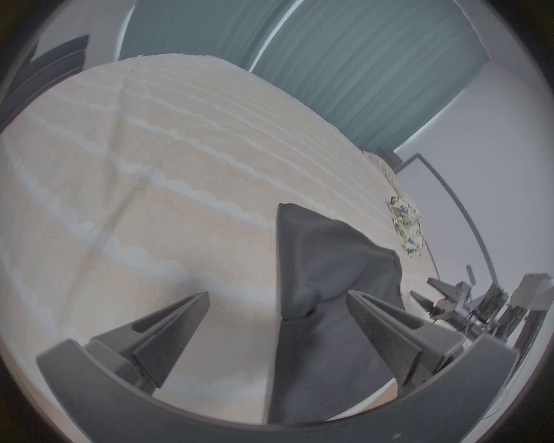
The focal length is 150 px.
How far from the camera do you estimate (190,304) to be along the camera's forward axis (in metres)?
0.069

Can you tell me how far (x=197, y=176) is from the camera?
0.150 meters

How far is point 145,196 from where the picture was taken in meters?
0.108

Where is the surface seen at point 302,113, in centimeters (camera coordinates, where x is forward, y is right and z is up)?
(67.0, 13.7, 56.3)

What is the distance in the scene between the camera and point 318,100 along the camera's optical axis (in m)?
1.154

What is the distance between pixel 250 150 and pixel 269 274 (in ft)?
0.631

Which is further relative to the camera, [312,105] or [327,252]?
[312,105]

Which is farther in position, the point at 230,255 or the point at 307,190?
the point at 307,190

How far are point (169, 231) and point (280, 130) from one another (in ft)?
1.167

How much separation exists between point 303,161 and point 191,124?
0.756 feet

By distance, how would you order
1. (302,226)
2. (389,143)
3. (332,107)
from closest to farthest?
1. (302,226)
2. (332,107)
3. (389,143)

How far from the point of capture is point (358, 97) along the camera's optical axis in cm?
107.3

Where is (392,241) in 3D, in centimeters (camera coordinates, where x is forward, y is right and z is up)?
(40.3, 36.9, -6.5)

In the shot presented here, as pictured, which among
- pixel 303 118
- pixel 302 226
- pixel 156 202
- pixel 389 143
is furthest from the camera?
pixel 389 143

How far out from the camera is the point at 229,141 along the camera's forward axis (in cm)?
21.3

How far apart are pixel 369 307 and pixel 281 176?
0.691 ft

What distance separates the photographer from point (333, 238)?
190 millimetres

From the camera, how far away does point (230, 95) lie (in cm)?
32.6

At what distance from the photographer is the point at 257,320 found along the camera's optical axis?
0.109 m

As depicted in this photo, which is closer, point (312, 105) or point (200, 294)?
point (200, 294)

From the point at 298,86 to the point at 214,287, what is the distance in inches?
63.32

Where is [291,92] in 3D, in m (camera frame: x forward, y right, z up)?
(1.114, 0.136, 1.189)

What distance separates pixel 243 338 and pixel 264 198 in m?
0.152
